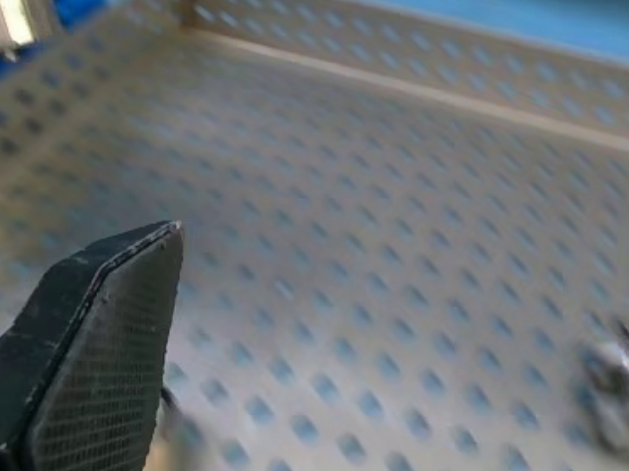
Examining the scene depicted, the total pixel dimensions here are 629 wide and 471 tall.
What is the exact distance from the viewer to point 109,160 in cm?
27.6

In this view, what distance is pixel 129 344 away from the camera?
0.265 ft

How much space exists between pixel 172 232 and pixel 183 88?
23.2cm

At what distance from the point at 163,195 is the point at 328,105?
0.089 metres

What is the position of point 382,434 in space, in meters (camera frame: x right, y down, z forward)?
(0.020, 0.057, 0.199)

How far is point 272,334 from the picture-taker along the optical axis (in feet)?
0.724

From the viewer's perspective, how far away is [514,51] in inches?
11.89

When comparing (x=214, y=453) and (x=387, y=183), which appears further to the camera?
(x=387, y=183)

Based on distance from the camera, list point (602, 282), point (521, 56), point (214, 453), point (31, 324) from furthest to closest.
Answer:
point (521, 56) > point (602, 282) > point (214, 453) > point (31, 324)

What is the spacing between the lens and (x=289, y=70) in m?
0.324

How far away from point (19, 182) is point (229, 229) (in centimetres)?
8.8

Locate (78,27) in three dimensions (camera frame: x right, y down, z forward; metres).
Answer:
(-0.104, -0.092, 0.290)

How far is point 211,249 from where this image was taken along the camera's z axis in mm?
244

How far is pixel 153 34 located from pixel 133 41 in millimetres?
15

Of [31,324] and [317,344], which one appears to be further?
[317,344]

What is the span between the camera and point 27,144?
27.9cm

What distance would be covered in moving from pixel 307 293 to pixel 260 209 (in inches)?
1.76

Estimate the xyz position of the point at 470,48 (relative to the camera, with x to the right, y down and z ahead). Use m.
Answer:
(0.074, -0.089, 0.307)

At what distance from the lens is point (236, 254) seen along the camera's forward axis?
0.798 feet

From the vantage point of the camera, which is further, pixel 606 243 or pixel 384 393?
pixel 606 243

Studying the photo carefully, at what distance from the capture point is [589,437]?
0.651 feet

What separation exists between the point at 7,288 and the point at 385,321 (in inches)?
5.02

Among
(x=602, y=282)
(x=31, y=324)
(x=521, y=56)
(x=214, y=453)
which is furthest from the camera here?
(x=521, y=56)
